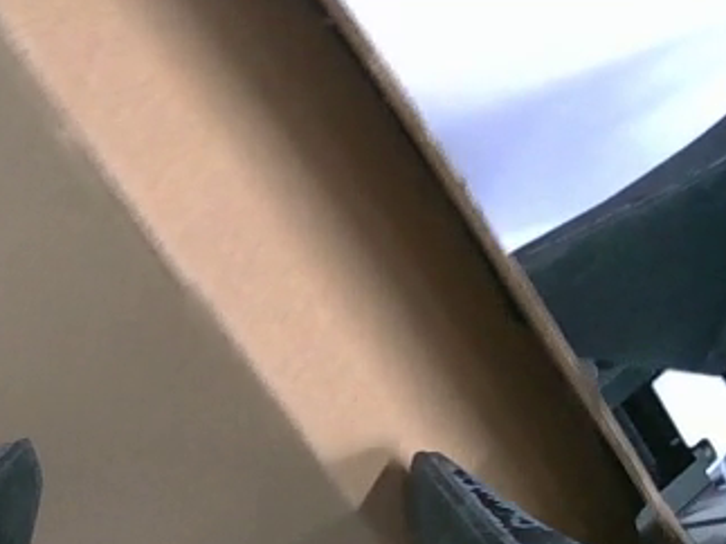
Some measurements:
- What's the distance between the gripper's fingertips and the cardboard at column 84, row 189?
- 5.1 centimetres.
